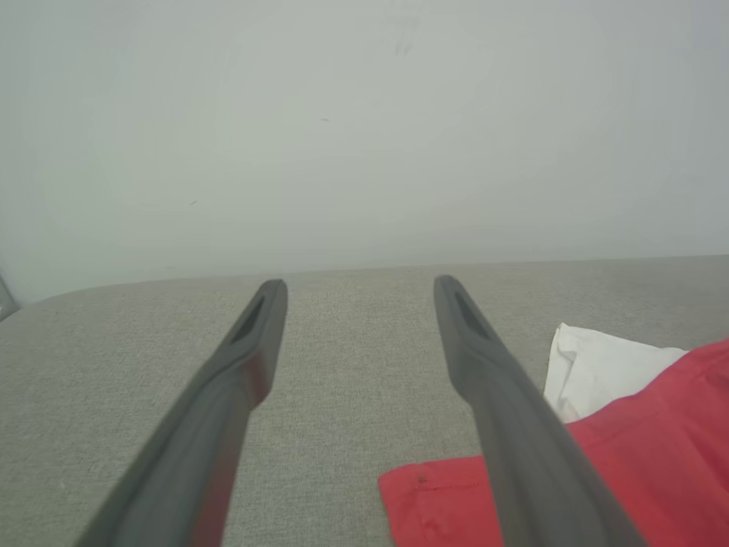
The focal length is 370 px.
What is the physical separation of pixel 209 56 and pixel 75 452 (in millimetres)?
459

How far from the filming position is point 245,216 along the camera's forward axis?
584 mm

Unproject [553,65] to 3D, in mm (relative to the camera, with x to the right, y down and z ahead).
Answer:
(273, -300, 513)

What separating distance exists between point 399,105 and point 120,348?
44.6 centimetres

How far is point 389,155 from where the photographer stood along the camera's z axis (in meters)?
0.554

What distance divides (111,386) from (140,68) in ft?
1.329

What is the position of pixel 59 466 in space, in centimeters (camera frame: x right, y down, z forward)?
(-19.8, 12.6, 24.3)

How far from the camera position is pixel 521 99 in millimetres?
531

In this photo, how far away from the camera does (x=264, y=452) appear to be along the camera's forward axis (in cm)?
24.6

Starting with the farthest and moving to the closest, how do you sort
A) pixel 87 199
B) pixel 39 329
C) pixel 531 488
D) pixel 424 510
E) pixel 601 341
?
pixel 87 199 > pixel 39 329 > pixel 601 341 > pixel 424 510 > pixel 531 488

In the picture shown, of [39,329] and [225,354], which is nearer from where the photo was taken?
[225,354]

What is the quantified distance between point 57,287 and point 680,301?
2.916ft

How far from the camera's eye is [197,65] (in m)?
0.479

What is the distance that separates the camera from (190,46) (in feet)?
1.535

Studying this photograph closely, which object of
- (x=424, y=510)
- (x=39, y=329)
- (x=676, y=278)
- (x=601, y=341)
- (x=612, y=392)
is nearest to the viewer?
(x=424, y=510)

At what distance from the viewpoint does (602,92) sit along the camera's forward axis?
53.6 cm

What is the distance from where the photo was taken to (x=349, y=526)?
0.207 meters

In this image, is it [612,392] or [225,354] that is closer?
[225,354]

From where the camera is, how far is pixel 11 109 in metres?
0.482

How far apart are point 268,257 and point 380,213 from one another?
198 millimetres

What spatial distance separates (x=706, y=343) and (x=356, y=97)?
48.9 cm

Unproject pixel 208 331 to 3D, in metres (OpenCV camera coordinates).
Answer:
(-0.147, 0.055, 0.358)

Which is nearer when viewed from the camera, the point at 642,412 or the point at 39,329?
the point at 642,412
